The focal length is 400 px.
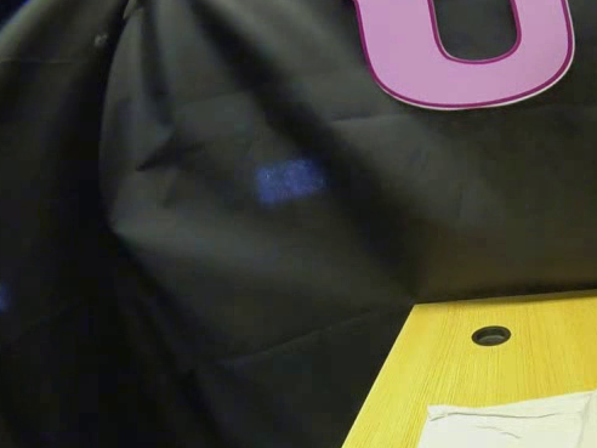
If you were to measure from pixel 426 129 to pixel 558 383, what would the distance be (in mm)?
398

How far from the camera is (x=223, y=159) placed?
60.3cm

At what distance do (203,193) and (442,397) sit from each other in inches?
18.98

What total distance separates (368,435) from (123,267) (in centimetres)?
49.5

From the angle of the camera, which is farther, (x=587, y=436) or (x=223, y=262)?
(x=223, y=262)

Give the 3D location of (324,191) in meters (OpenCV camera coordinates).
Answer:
(0.036, -0.054, 0.573)

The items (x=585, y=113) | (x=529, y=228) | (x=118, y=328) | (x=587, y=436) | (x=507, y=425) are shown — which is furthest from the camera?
(x=118, y=328)

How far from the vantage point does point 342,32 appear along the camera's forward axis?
50.4 centimetres

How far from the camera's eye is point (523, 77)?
16.50 inches

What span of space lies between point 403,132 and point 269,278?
1.039ft

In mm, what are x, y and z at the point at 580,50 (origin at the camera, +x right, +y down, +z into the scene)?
(323, -294, 373)

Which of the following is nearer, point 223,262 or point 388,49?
point 388,49

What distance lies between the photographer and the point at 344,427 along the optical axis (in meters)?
0.632

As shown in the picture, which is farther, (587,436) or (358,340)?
(358,340)

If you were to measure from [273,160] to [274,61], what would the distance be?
0.176 m

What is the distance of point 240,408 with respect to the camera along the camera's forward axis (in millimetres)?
663

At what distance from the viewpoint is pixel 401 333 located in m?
0.534

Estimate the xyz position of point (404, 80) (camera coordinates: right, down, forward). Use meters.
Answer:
(0.122, -0.226, 0.488)

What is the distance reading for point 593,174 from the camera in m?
0.415

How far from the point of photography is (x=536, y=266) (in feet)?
1.599

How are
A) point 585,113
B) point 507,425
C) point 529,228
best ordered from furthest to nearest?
point 529,228
point 585,113
point 507,425

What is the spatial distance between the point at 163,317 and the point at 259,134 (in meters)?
0.370

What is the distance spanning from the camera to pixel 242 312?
2.065 feet
